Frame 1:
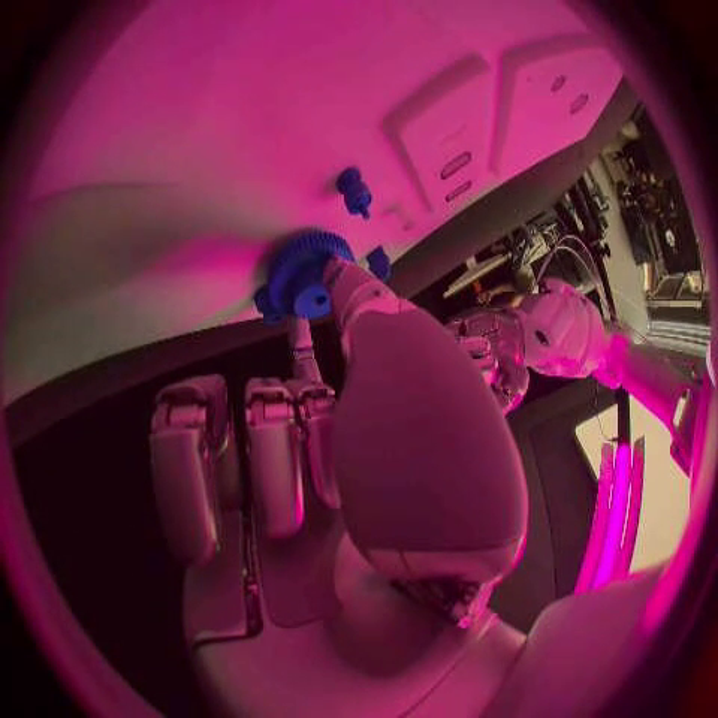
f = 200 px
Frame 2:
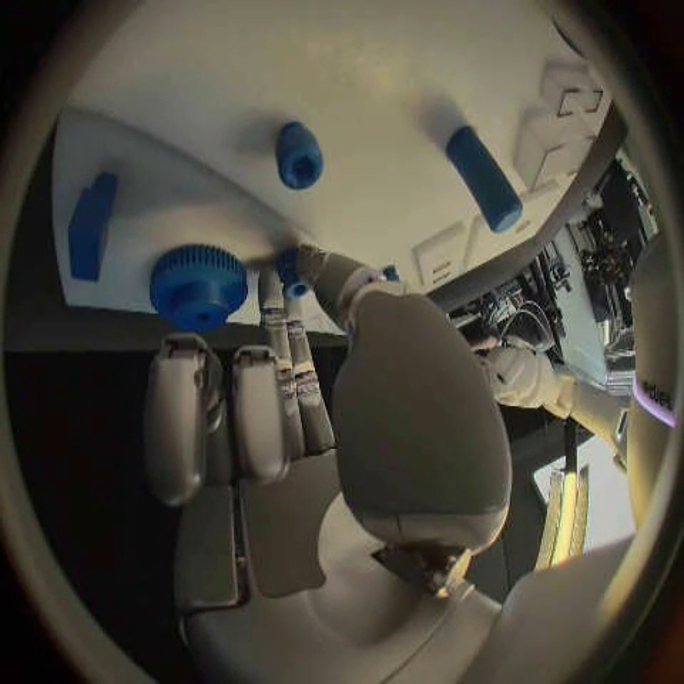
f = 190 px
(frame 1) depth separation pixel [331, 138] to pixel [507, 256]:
103.9 centimeters
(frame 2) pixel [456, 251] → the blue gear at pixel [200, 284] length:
23.0 centimeters
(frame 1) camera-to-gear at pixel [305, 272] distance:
12.2 centimeters
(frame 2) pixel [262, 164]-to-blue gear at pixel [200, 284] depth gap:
3.5 centimeters
